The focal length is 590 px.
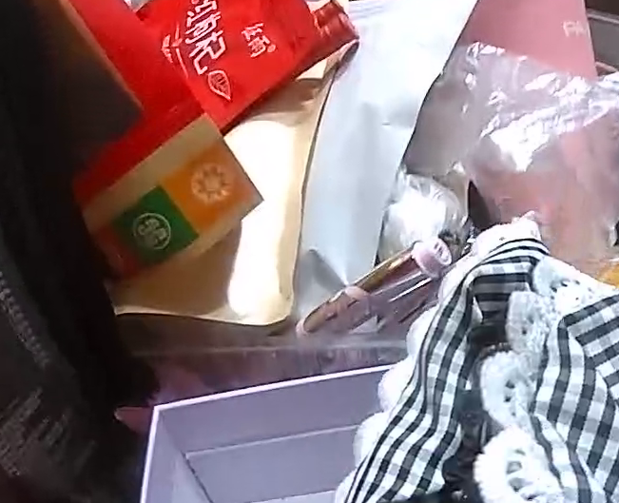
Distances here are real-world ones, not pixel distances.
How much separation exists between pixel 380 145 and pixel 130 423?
0.135 m

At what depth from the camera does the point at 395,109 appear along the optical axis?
206 mm

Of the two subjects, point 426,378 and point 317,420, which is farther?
point 317,420

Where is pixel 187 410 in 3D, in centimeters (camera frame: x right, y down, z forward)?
(-3.7, 4.5, 16.8)

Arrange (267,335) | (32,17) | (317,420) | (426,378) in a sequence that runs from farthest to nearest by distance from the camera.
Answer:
(267,335)
(317,420)
(32,17)
(426,378)

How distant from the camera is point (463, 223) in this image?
185mm

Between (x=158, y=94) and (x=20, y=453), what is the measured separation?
11.5 centimetres

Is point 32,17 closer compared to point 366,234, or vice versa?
point 32,17

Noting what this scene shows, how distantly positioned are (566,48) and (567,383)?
194mm

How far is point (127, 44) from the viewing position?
0.154 meters

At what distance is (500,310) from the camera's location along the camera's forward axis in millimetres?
92

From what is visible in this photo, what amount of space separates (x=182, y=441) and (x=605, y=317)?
135 mm

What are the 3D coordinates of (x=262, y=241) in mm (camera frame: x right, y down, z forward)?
(-16, -4, 206)

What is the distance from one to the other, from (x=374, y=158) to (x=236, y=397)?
3.80 inches

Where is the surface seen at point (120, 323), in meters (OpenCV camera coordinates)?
(-0.066, 0.021, 0.194)

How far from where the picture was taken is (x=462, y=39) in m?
0.208

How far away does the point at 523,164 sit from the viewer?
0.471ft

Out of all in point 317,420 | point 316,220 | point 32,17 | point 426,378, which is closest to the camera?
point 426,378

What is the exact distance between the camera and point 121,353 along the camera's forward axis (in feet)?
0.648

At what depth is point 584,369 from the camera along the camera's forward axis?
7.6cm

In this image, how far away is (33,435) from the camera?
17.0 centimetres

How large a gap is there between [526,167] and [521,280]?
0.060 m
